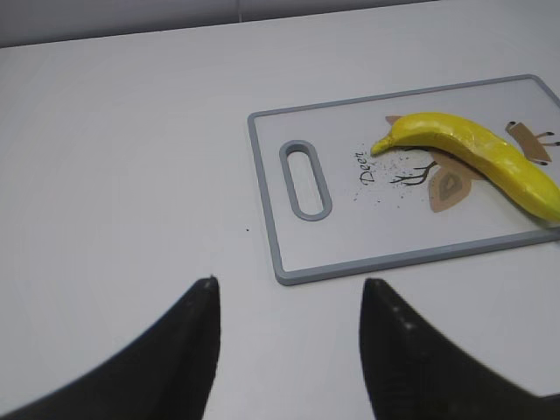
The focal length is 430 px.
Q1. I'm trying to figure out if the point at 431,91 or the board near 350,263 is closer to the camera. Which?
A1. The board near 350,263.

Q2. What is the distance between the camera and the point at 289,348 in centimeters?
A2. 34.0 centimeters.

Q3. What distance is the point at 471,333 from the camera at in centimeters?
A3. 34.4 centimeters.

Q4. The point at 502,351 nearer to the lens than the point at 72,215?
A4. Yes.

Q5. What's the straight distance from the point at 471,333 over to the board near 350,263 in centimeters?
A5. 10.8 centimeters.

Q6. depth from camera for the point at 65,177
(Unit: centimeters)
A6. 45.8 centimeters.

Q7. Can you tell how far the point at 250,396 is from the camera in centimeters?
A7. 31.9 centimeters.

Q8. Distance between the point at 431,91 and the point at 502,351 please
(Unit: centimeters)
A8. 31.1 centimeters.

